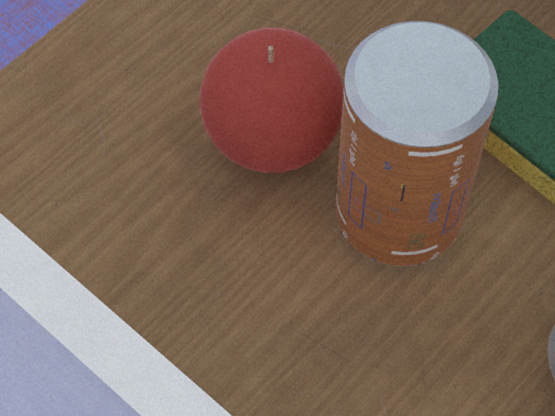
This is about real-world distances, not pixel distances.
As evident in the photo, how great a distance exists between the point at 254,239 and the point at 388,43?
0.140m

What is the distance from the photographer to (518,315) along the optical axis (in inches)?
21.94

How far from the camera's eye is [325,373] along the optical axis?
54.4cm

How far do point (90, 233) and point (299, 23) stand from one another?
17.5cm

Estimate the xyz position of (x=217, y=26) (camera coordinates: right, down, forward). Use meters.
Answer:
(-0.035, -0.105, 0.647)

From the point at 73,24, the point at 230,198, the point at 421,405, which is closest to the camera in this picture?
the point at 421,405

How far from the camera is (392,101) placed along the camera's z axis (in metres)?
0.473

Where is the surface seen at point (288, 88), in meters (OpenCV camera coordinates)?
(0.005, -0.058, 0.545)

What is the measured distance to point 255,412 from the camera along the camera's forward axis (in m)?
0.535

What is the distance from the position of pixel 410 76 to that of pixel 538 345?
0.521ft

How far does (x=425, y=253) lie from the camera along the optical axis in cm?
55.7

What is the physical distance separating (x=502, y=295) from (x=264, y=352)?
4.85 inches

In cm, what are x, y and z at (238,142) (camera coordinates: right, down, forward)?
(-1.9, -3.2, 55.5)

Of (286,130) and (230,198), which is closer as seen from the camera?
(286,130)

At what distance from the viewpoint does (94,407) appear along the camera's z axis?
44.2cm

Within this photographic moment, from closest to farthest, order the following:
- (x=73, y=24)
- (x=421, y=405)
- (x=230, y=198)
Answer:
(x=421, y=405)
(x=230, y=198)
(x=73, y=24)

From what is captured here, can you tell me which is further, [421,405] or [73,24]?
[73,24]

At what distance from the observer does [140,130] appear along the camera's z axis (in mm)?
613

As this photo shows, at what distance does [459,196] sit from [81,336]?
0.208m

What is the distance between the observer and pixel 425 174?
1.598 ft

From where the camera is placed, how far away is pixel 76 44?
2.107 feet

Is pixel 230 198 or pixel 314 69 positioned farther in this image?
pixel 230 198

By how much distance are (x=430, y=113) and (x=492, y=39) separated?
158mm
